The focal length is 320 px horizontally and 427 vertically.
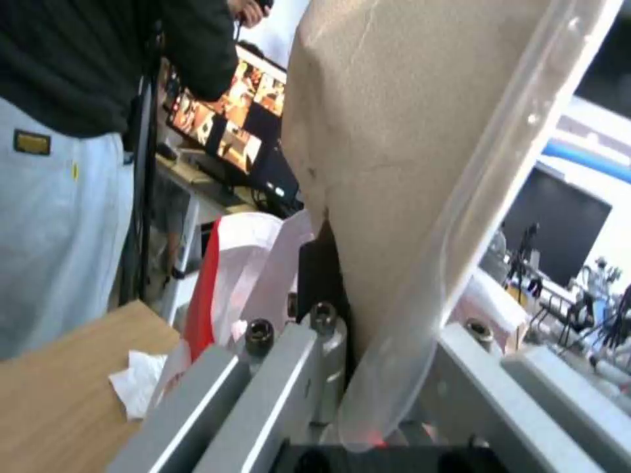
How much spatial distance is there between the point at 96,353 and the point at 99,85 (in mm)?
408

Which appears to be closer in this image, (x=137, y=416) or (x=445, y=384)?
(x=445, y=384)

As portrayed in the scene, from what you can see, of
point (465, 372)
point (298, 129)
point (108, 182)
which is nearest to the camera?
point (465, 372)

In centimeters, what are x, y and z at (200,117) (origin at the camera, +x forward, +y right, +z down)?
(143.8, -51.6, -41.2)

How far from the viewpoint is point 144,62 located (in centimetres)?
73.6

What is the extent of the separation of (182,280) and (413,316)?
5.130 ft

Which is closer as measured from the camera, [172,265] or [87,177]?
[87,177]

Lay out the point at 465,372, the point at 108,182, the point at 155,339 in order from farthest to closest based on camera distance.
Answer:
the point at 108,182 > the point at 155,339 > the point at 465,372

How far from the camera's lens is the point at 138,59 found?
71.3 centimetres

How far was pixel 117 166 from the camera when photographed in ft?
2.520

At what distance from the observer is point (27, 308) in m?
0.709

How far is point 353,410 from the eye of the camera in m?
0.098

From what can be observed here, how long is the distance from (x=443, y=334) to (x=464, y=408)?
0.016m

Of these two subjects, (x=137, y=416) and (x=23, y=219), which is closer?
(x=137, y=416)

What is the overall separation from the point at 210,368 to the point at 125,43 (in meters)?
0.766

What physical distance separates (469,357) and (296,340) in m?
0.045

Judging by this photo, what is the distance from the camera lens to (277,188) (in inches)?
52.55

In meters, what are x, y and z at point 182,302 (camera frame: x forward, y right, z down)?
(1.542, -0.641, 0.228)

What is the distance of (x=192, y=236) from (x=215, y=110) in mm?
441

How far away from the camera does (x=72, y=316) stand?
30.67 inches

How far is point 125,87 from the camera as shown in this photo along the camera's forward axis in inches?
27.86

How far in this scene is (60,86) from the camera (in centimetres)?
59.0

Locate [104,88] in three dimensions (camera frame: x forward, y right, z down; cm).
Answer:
(66.1, -44.0, -23.8)
